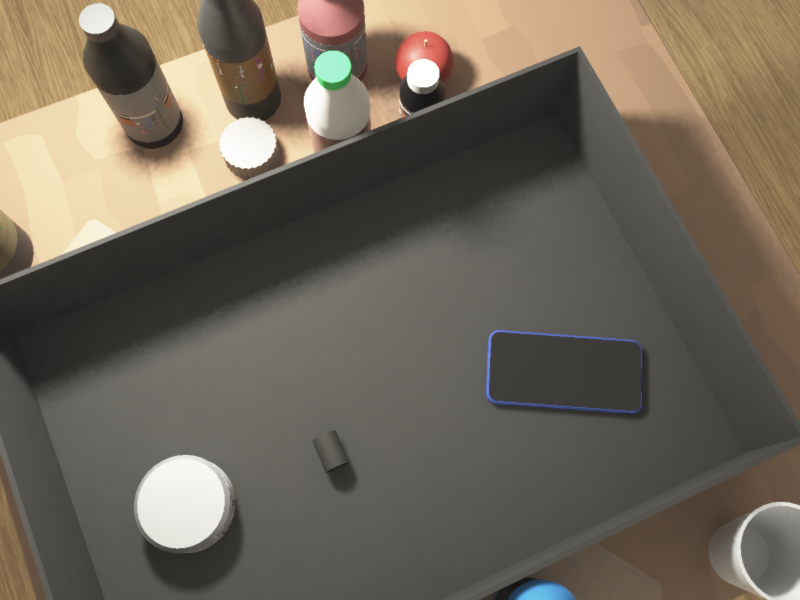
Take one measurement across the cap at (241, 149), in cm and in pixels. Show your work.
Actual span ≈ 5.6 cm
Edge pixels: (223, 157), (275, 136)
Span in pixels = √((275 − 223)² + (157 − 136)²) = 56 px
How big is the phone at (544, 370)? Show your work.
Actual span ≈ 14.8 cm
Edge pixels: (487, 366), (642, 377)
Span in pixels = √((642 − 487)² + (377 − 366)²) = 155 px
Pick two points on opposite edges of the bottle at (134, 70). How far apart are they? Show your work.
Actual span ≈ 5.8 cm
Edge pixels: (99, 89), (156, 60)
Span in pixels = √((156 − 99)² + (89 − 60)²) = 64 px
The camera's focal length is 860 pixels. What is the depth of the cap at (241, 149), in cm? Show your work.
Depth = focal length × actual span ÷ span in pixels = 860 × 5.6 ÷ 56 = 86.0 cm
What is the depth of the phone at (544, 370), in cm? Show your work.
Depth = focal length × actual span ÷ span in pixels = 860 × 14.8 ÷ 155 = 82.1 cm
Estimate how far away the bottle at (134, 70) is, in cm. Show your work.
Depth = focal length × actual span ÷ span in pixels = 860 × 5.8 ÷ 64 = 77.9 cm
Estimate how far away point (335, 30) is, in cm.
81.9
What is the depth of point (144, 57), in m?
0.780
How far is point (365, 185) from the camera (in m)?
0.870
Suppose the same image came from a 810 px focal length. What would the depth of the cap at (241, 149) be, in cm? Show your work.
Depth = focal length × actual span ÷ span in pixels = 810 × 5.6 ÷ 56 = 81.0 cm
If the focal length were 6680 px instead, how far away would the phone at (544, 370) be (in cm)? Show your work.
Depth = focal length × actual span ÷ span in pixels = 6680 × 14.8 ÷ 155 = 637.8 cm
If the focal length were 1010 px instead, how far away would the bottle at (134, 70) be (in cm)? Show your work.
Depth = focal length × actual span ÷ span in pixels = 1010 × 5.8 ÷ 64 = 91.5 cm
